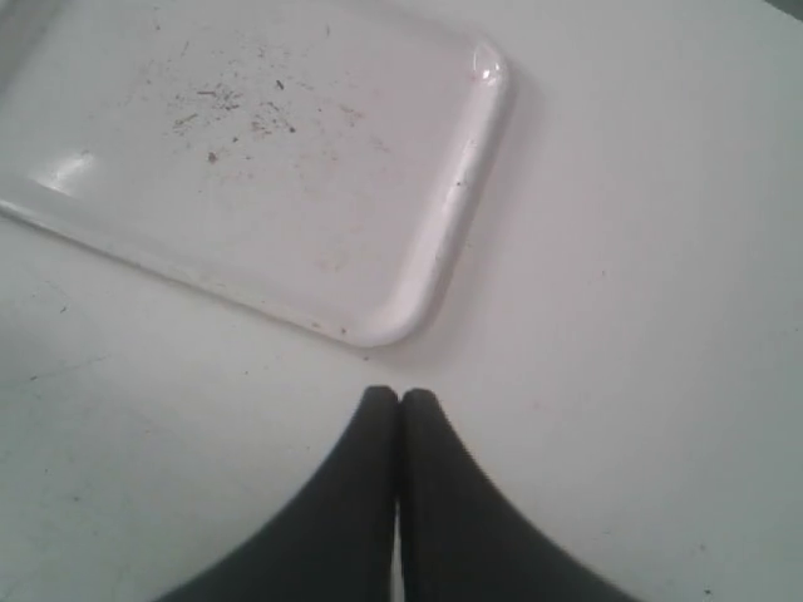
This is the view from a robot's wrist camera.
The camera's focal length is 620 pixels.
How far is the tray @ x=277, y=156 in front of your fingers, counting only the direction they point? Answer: About 22.4 centimeters along the axis.
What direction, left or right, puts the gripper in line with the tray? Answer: From what I can see, left.
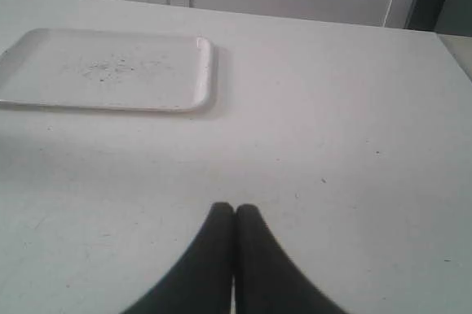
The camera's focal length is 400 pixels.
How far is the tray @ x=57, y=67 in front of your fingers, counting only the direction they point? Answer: About 39.4 centimeters along the axis.
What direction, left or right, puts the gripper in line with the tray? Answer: From what I can see, left.
